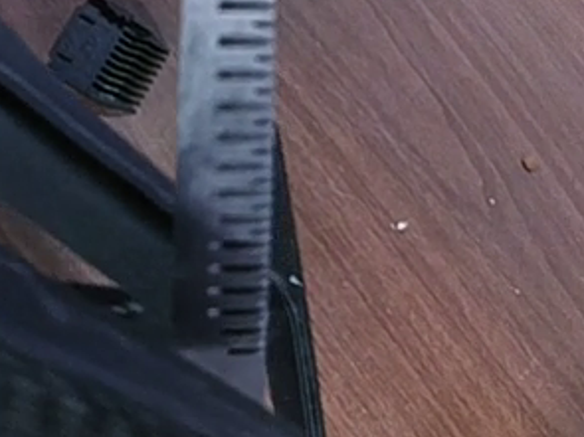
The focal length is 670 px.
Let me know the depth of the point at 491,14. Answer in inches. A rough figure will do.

The point at 491,14 sits about 15in away.

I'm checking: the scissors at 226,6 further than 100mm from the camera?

Nope.

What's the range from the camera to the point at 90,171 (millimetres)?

That's 69mm.

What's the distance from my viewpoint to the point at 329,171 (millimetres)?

Close to 346mm.

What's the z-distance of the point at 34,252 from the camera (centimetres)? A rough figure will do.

It's about 32cm away.

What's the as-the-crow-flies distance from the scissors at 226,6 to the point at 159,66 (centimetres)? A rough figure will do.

I'd say 30cm.

